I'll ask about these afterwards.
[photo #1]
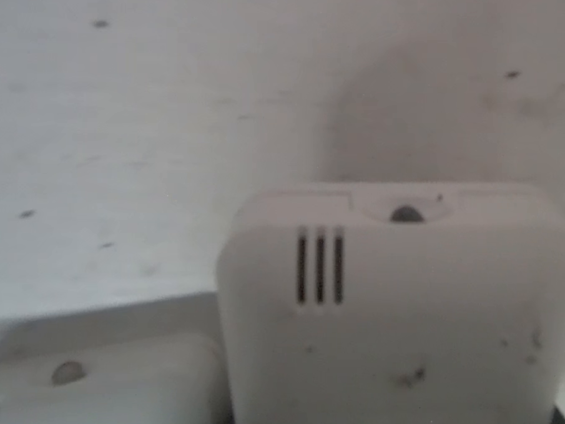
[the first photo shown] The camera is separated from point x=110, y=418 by 92 millimeters.
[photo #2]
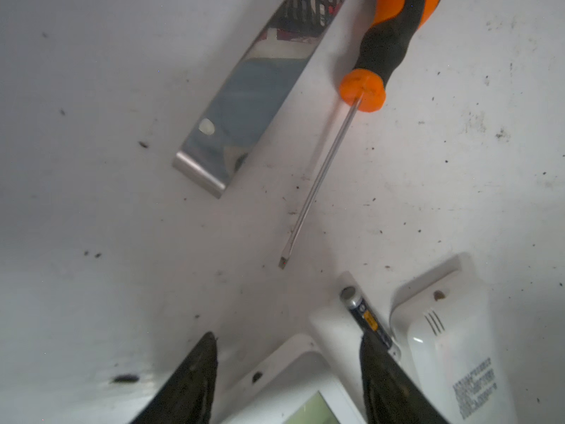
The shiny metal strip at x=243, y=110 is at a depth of 82 millimeters.
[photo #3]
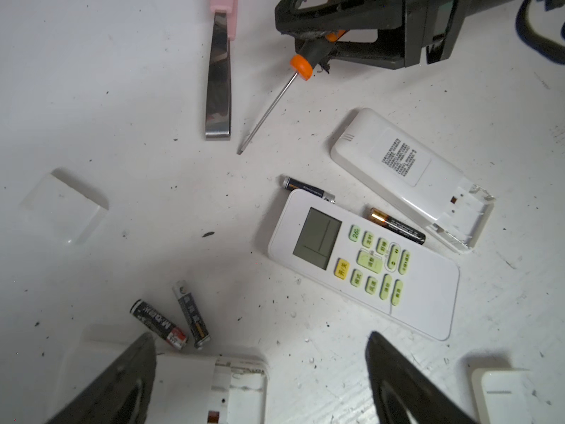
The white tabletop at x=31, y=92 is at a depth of 190 millimeters.
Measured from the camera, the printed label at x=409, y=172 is 197 millimeters away.
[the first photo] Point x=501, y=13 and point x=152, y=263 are 85 millimeters apart.
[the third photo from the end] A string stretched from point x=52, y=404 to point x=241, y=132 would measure 57 millimeters.
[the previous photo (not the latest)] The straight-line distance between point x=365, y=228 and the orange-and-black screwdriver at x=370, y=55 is 69 millimeters.
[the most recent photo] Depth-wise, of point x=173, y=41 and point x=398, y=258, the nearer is point x=398, y=258.
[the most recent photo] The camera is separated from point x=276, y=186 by 197 millimeters.
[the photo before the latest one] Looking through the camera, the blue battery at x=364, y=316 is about 108 millimeters away.
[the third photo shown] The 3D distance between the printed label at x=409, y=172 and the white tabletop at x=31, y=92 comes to 331 millimeters.
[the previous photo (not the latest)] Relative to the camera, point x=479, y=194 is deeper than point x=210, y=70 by 40 millimeters.
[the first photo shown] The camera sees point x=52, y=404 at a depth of 95 millimeters.
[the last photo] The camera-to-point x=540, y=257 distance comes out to 212 millimeters.
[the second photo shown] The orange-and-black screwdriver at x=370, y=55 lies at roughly 93 millimeters from the camera.
